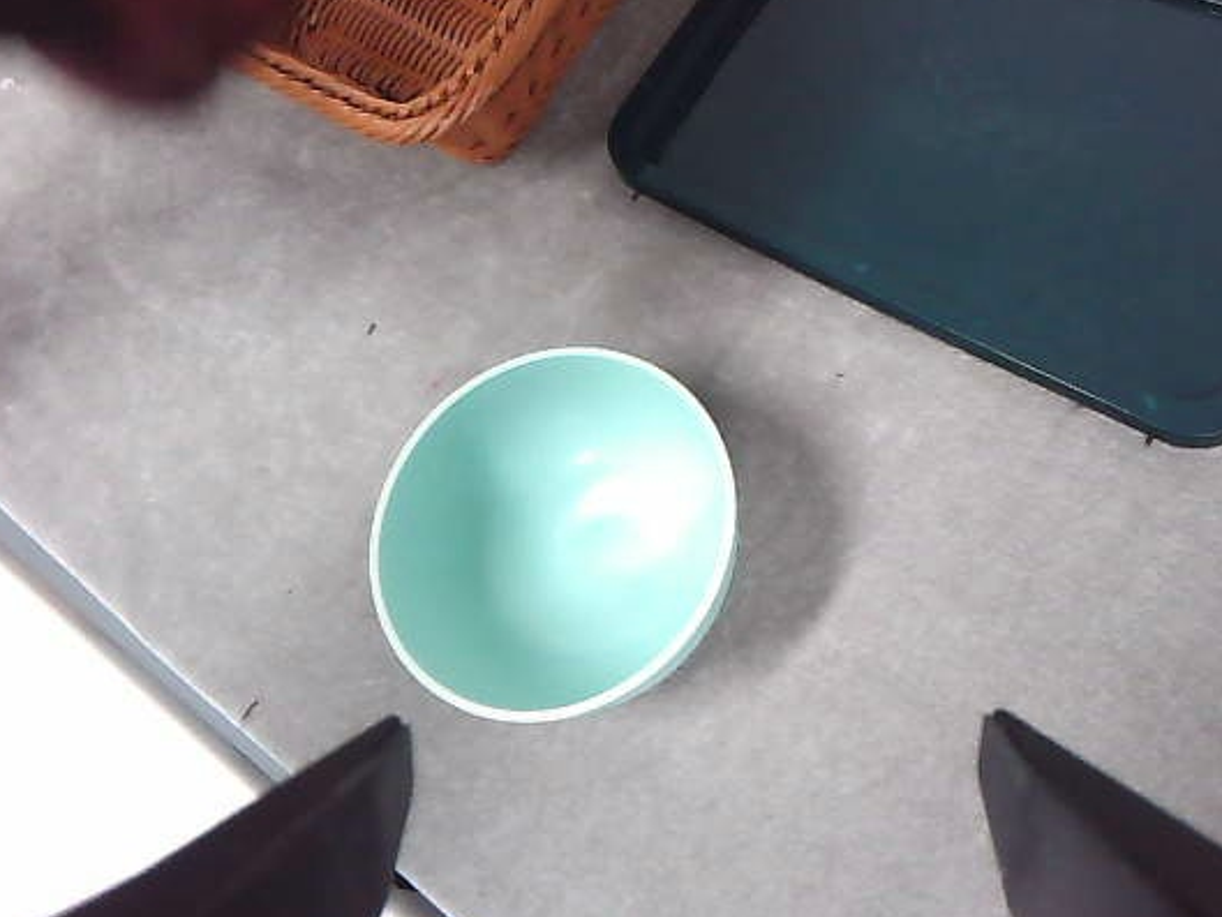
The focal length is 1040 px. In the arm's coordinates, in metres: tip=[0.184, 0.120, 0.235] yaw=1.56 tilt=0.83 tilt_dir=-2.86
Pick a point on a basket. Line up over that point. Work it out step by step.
Basket: at (416, 45)
Spot straight below the gripper: (909, 873)
Gap right in the picture ≈ -0.186 m
Gap up in the picture ≈ 0.346 m
Picture right, in the arm's axes = (cos(yaw), sin(yaw)) = (cos(1.56), sin(1.56)) = (0.011, 1.000)
Picture up, in the arm's axes = (-sin(yaw), cos(yaw)) = (-1.000, 0.011)
Move = gap right * picture right + gap up * picture up = -0.186 * (0.011, 1.000) + 0.346 * (-1.000, 0.011) = (-0.348, -0.182) m
Goal = tip + move = (0.184, 0.120) + (-0.348, -0.182) = (-0.164, -0.062) m
Distance to move = sqrt((-0.348)^2 + (-0.182)^2) = 0.393 m
Lined up before moving (within 0.02 m)? 0.393 >= 0.02, so no
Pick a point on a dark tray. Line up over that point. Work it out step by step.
Dark tray: at (1105, 167)
Spot straight below the gripper: (909, 873)
Gap right in the picture ≈ 0.087 m
Gap up in the picture ≈ 0.230 m
Picture right, in the arm's axes = (cos(yaw), sin(yaw)) = (cos(1.56), sin(1.56)) = (0.011, 1.000)
Picture up, in the arm's axes = (-sin(yaw), cos(yaw)) = (-1.000, 0.011)
Move = gap right * picture right + gap up * picture up = 0.087 * (0.011, 1.000) + 0.230 * (-1.000, 0.011) = (-0.229, 0.090) m
Goal = tip + move = (0.184, 0.120) + (-0.229, 0.090) = (-0.045, 0.210) m
Distance to move = sqrt((-0.229)^2 + 0.090^2) = 0.246 m
Lined up before moving (within 0.02 m)? 0.246 >= 0.02, so no
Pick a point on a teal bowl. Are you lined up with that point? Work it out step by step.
Teal bowl: at (555, 537)
Spot straight below the gripper: (909, 873)
Gap right in the picture ≈ -0.115 m
Gap up in the picture ≈ 0.113 m
Picture right, in the arm's axes = (cos(yaw), sin(yaw)) = (cos(1.56), sin(1.56)) = (0.011, 1.000)
Picture up, in the arm's axes = (-sin(yaw), cos(yaw)) = (-1.000, 0.011)
Move = gap right * picture right + gap up * picture up = -0.115 * (0.011, 1.000) + 0.113 * (-1.000, 0.011) = (-0.114, -0.114) m
Goal = tip + move = (0.184, 0.120) + (-0.114, -0.114) = (0.070, 0.006) m
Distance to move = sqrt((-0.114)^2 + (-0.114)^2) = 0.161 m
Lined up (within 0.02 m)? 0.161 >= 0.02, so no
